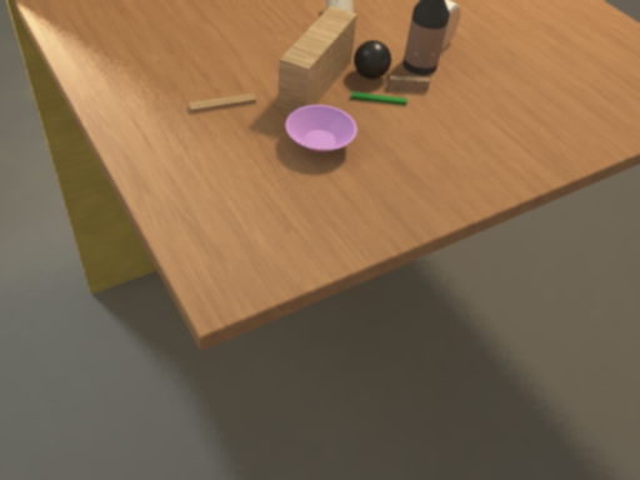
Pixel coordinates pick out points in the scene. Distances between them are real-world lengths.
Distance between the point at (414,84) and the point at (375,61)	79mm
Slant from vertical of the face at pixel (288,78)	0°
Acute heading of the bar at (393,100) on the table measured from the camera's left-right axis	4°
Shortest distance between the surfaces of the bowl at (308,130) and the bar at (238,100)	88mm
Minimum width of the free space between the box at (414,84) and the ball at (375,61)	8mm
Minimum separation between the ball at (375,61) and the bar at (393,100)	36mm
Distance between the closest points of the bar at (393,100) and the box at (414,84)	29mm
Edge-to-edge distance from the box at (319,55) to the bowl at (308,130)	9mm
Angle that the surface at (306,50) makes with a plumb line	90°
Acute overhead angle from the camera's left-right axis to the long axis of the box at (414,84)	1°
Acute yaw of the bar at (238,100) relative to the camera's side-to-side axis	21°
